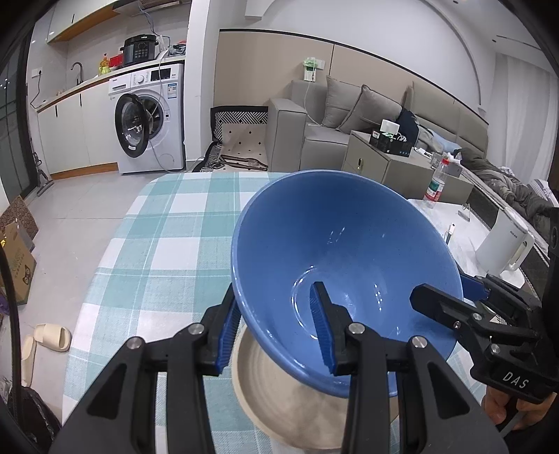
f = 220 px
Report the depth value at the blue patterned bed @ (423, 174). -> I don't see any blue patterned bed in this image.
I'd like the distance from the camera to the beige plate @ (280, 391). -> 174 millimeters
